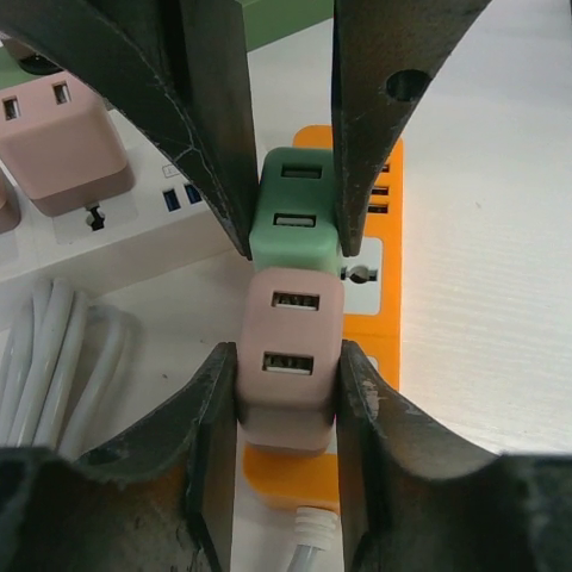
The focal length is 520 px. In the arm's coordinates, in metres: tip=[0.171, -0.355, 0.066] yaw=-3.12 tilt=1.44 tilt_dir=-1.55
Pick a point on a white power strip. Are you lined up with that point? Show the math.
White power strip: pixel (81, 244)
Spot straight below the gripper: (289, 351)
Offset right in the image ≈ -0.086 m
Offset up in the image ≈ 0.061 m
Image right, in the arm's axes = (cos(yaw), sin(yaw)) = (cos(-3.12), sin(-3.12)) = (-1.000, -0.022)
Image up, in the arm's axes = (-sin(yaw), cos(yaw)) = (0.022, -1.000)
Move = offset right * image right + offset up * image up = -0.086 * (-1.000, -0.022) + 0.061 * (0.022, -1.000) = (0.087, -0.059) m
New position = tip + move = (0.171, -0.355) + (0.087, -0.059) = (0.258, -0.414) m
Length of the move = sqrt(0.087^2 + (-0.059)^2) = 0.105 m
Lined up (within 0.02 m)? 0.105 >= 0.02, so no
